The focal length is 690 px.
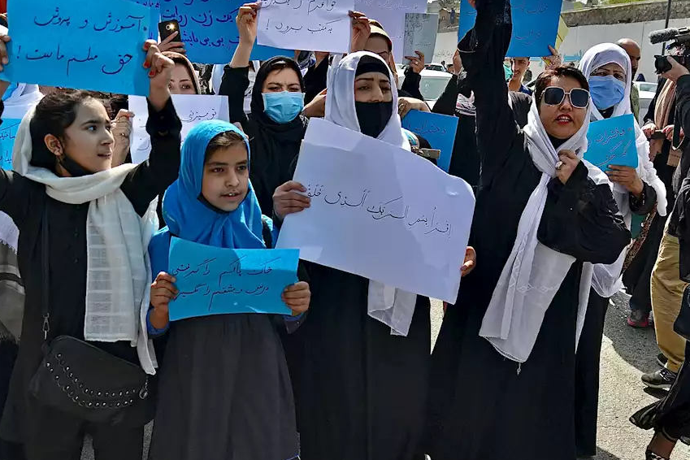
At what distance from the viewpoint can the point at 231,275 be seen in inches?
79.6

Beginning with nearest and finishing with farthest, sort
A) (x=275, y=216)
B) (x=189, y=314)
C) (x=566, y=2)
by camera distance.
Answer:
(x=189, y=314), (x=275, y=216), (x=566, y=2)

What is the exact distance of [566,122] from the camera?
2.38 metres

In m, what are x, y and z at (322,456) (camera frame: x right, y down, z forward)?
(-0.09, 0.85, 2.58)

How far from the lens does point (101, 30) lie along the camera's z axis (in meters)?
1.96

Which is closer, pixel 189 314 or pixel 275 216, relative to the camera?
pixel 189 314

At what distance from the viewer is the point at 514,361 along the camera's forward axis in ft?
8.03

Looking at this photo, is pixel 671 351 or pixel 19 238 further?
pixel 671 351

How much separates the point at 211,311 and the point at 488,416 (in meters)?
1.11

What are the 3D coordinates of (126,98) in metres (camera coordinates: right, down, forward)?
(-1.21, -0.72, 3.82)

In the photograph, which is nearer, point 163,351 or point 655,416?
point 163,351

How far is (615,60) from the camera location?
3337 mm

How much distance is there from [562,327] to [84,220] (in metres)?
1.63

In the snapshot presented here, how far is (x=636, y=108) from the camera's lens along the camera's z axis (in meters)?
4.67

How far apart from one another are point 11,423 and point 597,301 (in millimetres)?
2372

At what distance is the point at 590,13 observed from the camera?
30468 mm

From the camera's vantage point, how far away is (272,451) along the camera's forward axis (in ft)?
7.00

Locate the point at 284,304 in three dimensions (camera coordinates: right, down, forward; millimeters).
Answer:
(-183, 226, 2099)

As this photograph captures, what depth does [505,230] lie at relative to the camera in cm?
248

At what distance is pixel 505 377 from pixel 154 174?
1.40 m

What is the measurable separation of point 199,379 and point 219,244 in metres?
0.42

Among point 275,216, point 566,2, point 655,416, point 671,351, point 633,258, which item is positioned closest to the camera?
point 275,216

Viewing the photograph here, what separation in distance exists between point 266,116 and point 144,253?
0.97 m
